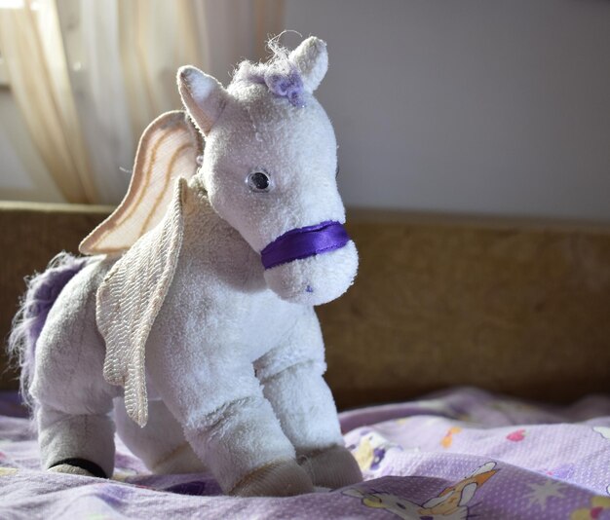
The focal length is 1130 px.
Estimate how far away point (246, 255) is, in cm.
69.1
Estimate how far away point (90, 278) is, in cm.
76.0
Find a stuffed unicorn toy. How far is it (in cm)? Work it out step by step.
Location: (205, 298)
Edges: (150, 469), (306, 41)
Size in pixels = √((306 − 150)² + (469 − 41)²) = 456 px
Actual size ≈ 28.0 cm
Distance = focal length × actual size ÷ size in pixels = 1130 × 28.0 ÷ 456 = 69.4 cm
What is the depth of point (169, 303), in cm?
68.9
